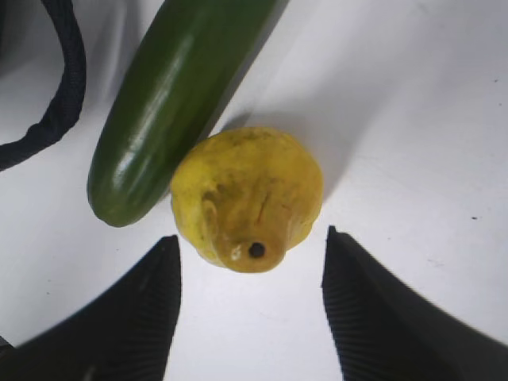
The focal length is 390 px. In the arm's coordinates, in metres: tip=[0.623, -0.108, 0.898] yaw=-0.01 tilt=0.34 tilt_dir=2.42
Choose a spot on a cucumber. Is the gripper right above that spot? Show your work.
Cucumber: at (171, 103)
Going straight down, the gripper lands at: (263, 239)
Offset right in the image: about -0.054 m
Offset up in the image: about 0.045 m
Image right, in the arm's axes = (cos(yaw), sin(yaw)) = (cos(-0.01), sin(-0.01)) = (1.000, -0.010)
Image up, in the arm's axes = (-sin(yaw), cos(yaw)) = (0.010, 1.000)
Move = offset right * image right + offset up * image up = -0.054 * (1.000, -0.010) + 0.045 * (0.010, 1.000) = (-0.054, 0.046) m
Goal = tip + move = (0.623, -0.108) + (-0.054, 0.046) = (0.569, -0.062) m
Distance to move = sqrt((-0.054)^2 + 0.046^2) = 0.071 m
Lined up (within 0.02 m)? 0.071 >= 0.02, so no
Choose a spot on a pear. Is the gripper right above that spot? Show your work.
Pear: at (248, 198)
Going straight down, the gripper lands at: (263, 239)
Offset right in the image: about -0.008 m
Offset up in the image: about 0.011 m
Image right, in the arm's axes = (cos(yaw), sin(yaw)) = (cos(-0.01), sin(-0.01)) = (1.000, -0.010)
Image up, in the arm's axes = (-sin(yaw), cos(yaw)) = (0.010, 1.000)
Move = offset right * image right + offset up * image up = -0.008 * (1.000, -0.010) + 0.011 * (0.010, 1.000) = (-0.008, 0.011) m
Goal = tip + move = (0.623, -0.108) + (-0.008, 0.011) = (0.615, -0.097) m
Distance to move = sqrt((-0.008)^2 + 0.011^2) = 0.014 m
Lined up (within 0.02 m)? 0.014 < 0.02, so yes
